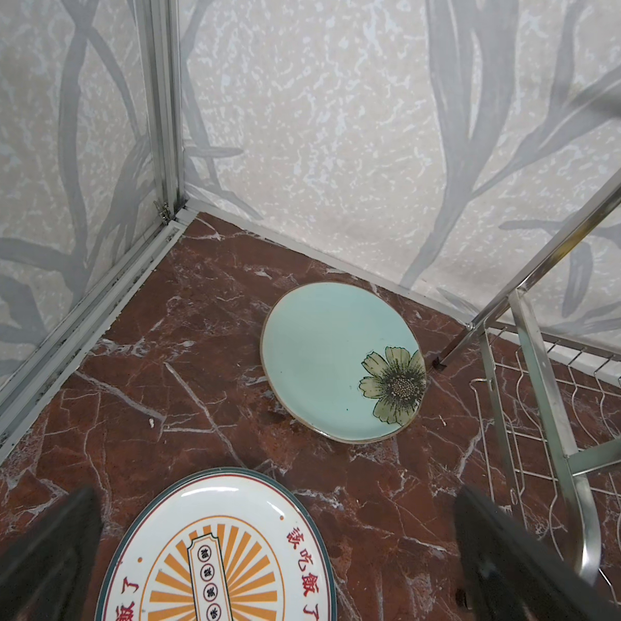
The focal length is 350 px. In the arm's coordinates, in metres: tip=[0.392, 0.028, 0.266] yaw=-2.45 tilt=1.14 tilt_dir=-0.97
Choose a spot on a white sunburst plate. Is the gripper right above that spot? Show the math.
White sunburst plate: pixel (222, 555)
Spot straight below the gripper: (218, 572)
Offset right in the picture ≈ 0.002 m
Offset up in the picture ≈ 0.012 m
Picture right, in the arm's axes = (cos(yaw), sin(yaw)) = (cos(-2.45), sin(-2.45)) = (-0.770, -0.638)
Picture up, in the arm's axes = (-sin(yaw), cos(yaw)) = (0.638, -0.770)
Move = offset right × picture right + offset up × picture up = 0.002 × (-0.770, -0.638) + 0.012 × (0.638, -0.770) = (0.006, -0.011) m
Goal = tip + move = (0.392, 0.028) + (0.006, -0.011) = (0.398, 0.017) m
Length of the move = √(0.006² + (-0.011)²) = 0.013 m
Lined up (within 0.02 m)? 0.013 < 0.02, so yes
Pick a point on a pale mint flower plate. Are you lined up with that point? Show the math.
Pale mint flower plate: pixel (342, 360)
Spot straight below the gripper: (218, 572)
Offset right in the picture ≈ 0.129 m
Offset up in the picture ≈ 0.195 m
Picture right, in the arm's axes = (cos(yaw), sin(yaw)) = (cos(-2.45), sin(-2.45)) = (-0.770, -0.638)
Picture up, in the arm's axes = (-sin(yaw), cos(yaw)) = (0.638, -0.770)
Move = offset right × picture right + offset up × picture up = 0.129 × (-0.770, -0.638) + 0.195 × (0.638, -0.770) = (0.025, -0.232) m
Goal = tip + move = (0.392, 0.028) + (0.025, -0.232) = (0.417, -0.204) m
Length of the move = √(0.025² + (-0.232)²) = 0.233 m
Lined up (within 0.02 m)? 0.233 ≥ 0.02, so no
